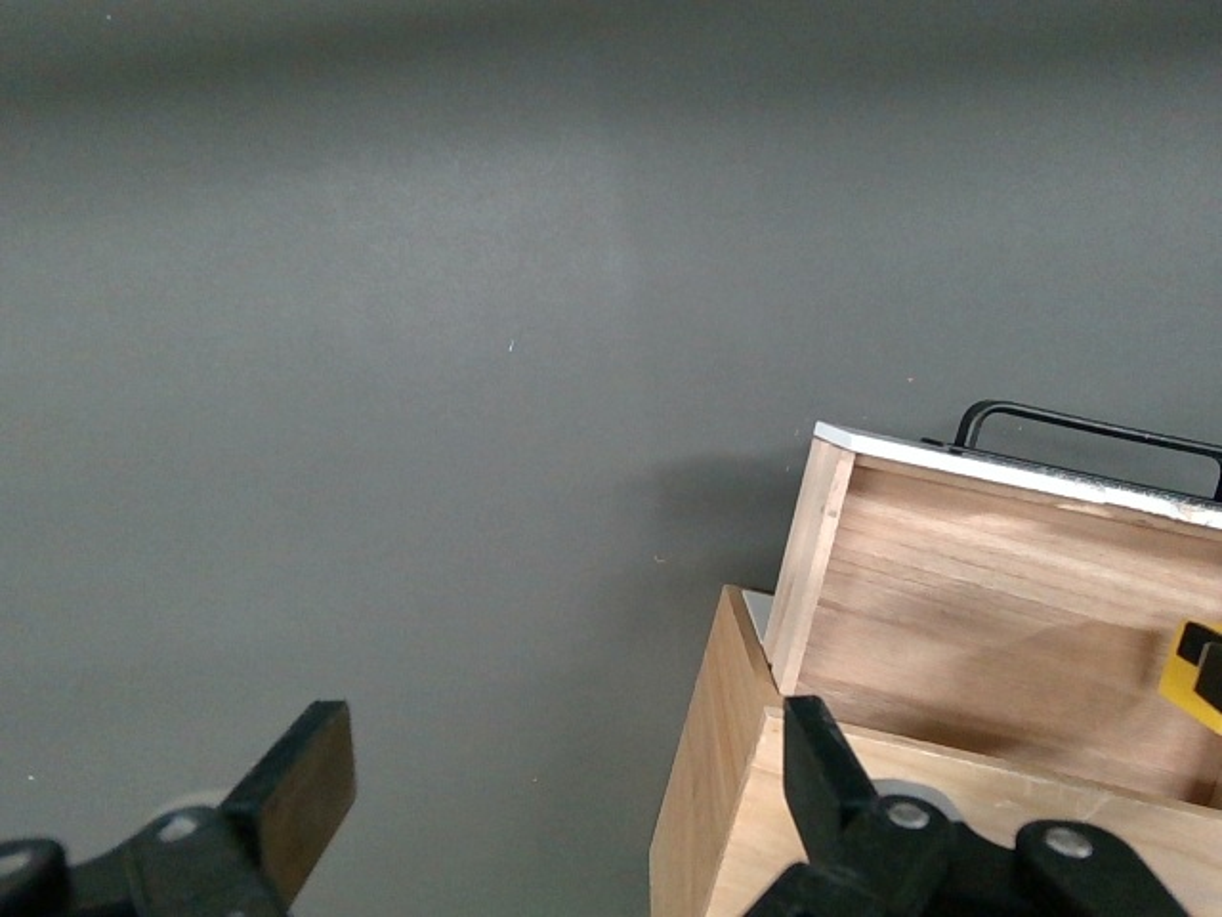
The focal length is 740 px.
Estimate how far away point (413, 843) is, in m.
0.657
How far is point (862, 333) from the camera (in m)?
0.559
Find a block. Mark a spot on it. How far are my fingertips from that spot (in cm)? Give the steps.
Where the fingertips would meet: pixel (570, 746), depth: about 16.4 cm
Block: pixel (1186, 671), depth: about 42.7 cm
Forward = object depth - fingertip depth = 42.7 - 16.4 = 26.3 cm
Right of the fingertips: about 34.2 cm
Down from the fingertips: about 5.7 cm
Distance = sqrt(forward^2 + right^2 + down^2) = sqrt(26.3^2 + 34.2^2 + 5.7^2) = 43.5 cm
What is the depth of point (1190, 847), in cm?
40.2
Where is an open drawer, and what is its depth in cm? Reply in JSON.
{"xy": [993, 595], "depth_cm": 45.9}
